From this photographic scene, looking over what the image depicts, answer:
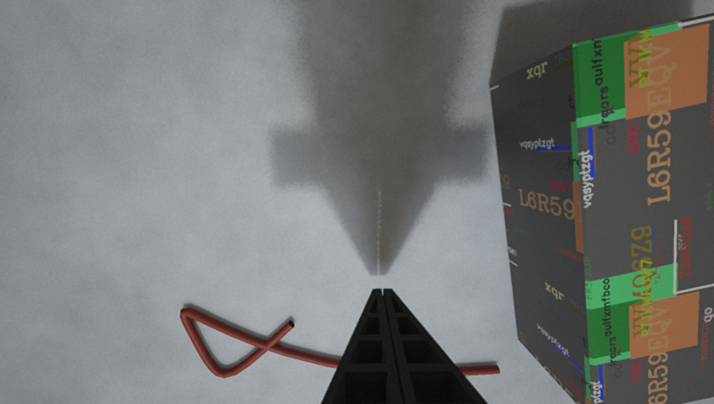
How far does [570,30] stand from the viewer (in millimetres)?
109

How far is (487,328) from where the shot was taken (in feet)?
0.439

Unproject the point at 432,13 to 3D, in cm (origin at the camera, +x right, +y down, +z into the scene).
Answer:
(3.0, -7.6, 10.6)

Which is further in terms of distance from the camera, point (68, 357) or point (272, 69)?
point (68, 357)

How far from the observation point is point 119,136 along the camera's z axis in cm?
11.1

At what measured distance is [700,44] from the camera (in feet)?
0.231

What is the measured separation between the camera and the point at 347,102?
4.39 inches

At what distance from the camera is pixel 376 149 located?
11.5cm

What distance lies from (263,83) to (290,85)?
0.011 meters

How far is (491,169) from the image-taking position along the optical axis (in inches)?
4.68

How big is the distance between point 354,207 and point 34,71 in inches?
5.51

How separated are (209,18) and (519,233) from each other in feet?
0.508

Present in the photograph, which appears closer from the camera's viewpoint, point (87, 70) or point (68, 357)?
point (87, 70)

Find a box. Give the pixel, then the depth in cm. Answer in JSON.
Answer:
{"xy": [614, 212], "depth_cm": 7.8}

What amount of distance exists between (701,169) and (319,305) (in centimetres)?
14.3

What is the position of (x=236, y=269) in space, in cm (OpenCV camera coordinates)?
(-5.7, 3.2, 12.4)

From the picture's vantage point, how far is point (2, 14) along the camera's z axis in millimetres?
101
